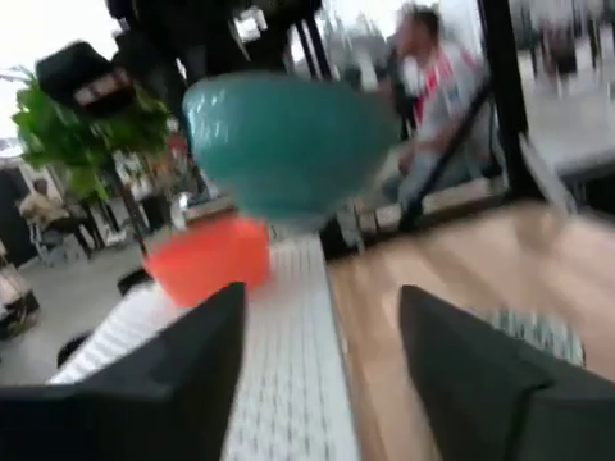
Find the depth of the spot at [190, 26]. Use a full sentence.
Relative to the camera, the spot at [190, 26] sits at a depth of 245 millimeters.
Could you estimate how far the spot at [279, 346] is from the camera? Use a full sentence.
By my estimate, the spot at [279, 346] is 253 millimeters from the camera.
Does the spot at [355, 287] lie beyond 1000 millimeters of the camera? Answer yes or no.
no
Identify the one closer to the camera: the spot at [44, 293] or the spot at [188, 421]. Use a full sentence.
When the spot at [44, 293] and the spot at [188, 421] are compared by distance to the camera, the closer is the spot at [188, 421].
